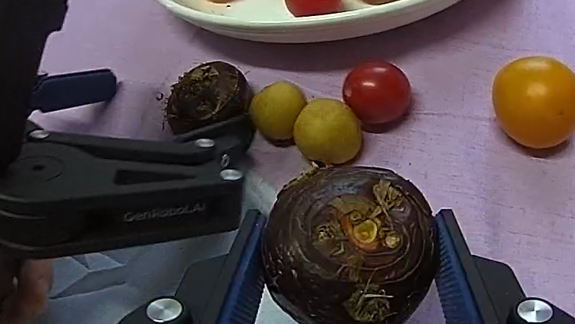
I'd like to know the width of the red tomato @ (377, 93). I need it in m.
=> 0.03 m or so.
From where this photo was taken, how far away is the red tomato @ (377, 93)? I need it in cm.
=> Looks like 20 cm.
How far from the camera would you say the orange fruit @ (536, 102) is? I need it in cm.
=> 17 cm, roughly.
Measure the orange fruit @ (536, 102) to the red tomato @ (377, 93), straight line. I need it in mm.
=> My estimate is 66 mm.
